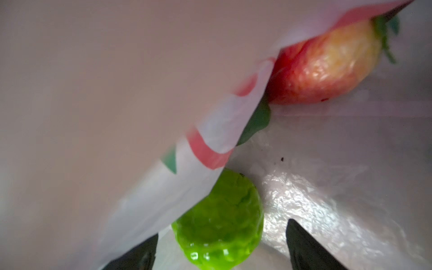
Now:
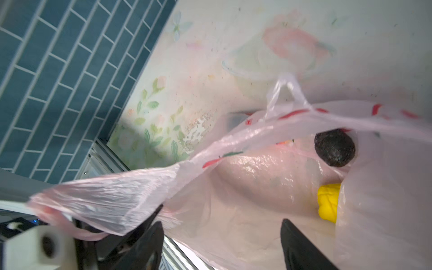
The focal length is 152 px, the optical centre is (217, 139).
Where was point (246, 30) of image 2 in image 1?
out of view
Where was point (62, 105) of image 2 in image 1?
out of view
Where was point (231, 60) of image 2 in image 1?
out of view
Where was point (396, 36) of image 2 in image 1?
out of view
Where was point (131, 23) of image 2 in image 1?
out of view
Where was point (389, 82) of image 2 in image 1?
out of view
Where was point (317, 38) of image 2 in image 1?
out of view
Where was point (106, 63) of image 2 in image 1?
out of view
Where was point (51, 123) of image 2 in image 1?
out of view
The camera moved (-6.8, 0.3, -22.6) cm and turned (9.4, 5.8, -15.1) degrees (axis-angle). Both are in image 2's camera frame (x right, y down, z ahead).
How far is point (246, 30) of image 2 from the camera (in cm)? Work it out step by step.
Match in image 1: out of view, so can't triangulate
Depth ≈ 45.0 cm
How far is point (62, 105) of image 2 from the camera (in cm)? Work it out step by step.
Match in image 1: out of view, so can't triangulate
Depth ≈ 48.5 cm
